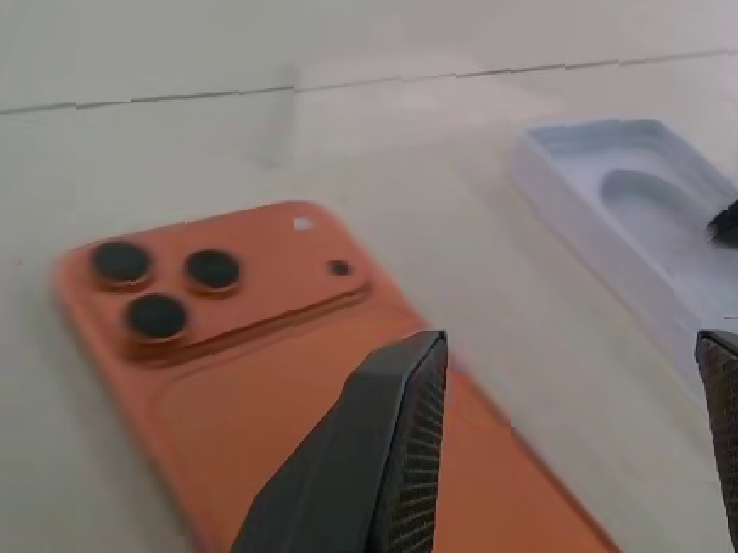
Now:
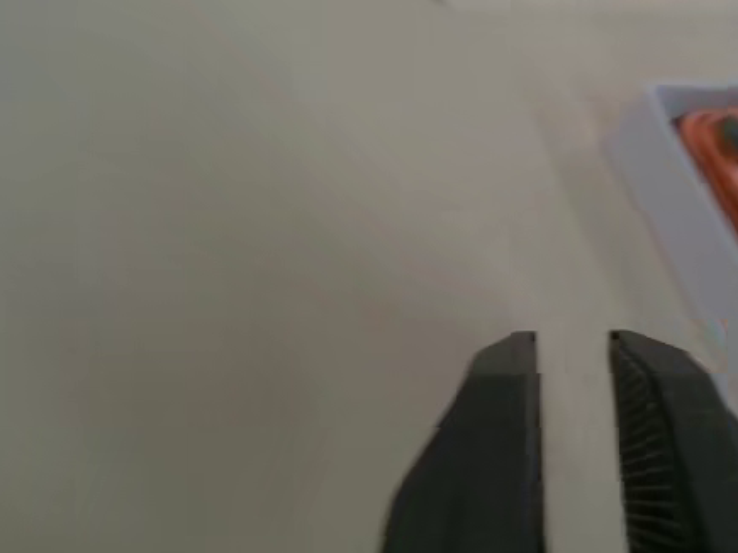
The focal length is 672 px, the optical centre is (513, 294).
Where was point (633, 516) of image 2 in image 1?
on the gripper
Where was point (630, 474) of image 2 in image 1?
on the gripper
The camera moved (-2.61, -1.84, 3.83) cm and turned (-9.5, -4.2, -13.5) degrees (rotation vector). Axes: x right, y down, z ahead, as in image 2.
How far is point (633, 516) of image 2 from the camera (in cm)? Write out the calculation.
In image 1: it moves with the camera, so can't triangulate
Estimated depth ≈ 7.4 cm
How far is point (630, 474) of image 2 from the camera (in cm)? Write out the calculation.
In image 1: it moves with the camera, so can't triangulate
Estimated depth ≈ 7.8 cm
